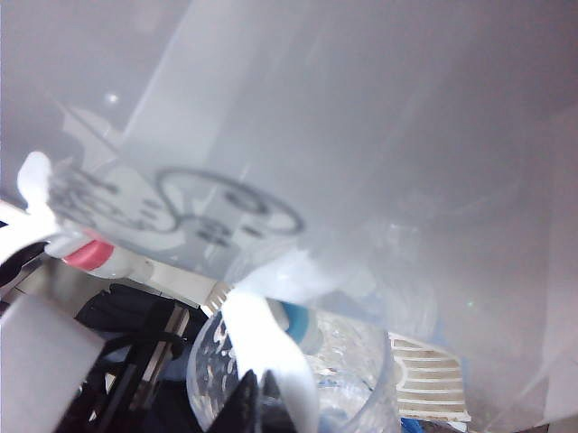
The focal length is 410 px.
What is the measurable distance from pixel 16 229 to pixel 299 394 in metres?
0.146

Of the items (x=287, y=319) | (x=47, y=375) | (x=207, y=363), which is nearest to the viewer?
(x=47, y=375)

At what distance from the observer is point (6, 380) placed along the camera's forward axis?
0.276 ft

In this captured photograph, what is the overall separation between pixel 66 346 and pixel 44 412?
14 millimetres

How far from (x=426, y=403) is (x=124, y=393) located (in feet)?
0.637

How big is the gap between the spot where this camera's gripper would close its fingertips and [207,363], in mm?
82

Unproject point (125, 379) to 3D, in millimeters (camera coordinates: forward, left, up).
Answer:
(168, 68, -67)

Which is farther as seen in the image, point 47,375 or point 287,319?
point 287,319

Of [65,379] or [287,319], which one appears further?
[287,319]

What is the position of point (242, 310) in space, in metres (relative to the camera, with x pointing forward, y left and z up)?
(0.121, 0.015, -0.028)

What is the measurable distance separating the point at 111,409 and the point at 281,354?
92 millimetres

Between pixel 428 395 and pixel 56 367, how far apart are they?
0.244 meters

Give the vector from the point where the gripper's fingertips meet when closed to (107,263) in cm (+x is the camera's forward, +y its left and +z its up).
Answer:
(9.6, 7.8, 1.4)

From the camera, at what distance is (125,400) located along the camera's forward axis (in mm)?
163

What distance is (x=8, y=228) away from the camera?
0.174m

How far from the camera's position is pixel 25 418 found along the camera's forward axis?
0.083m

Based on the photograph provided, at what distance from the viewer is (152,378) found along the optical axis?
0.573 feet

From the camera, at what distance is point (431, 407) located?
268 millimetres

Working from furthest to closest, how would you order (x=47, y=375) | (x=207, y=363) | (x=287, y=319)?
(x=207, y=363) > (x=287, y=319) > (x=47, y=375)

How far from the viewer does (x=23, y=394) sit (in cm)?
8.5

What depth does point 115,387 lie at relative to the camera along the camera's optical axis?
0.547 ft

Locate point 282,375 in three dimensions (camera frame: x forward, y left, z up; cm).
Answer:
(10.3, 0.3, -4.0)

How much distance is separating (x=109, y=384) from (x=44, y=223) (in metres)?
0.074

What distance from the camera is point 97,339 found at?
100mm
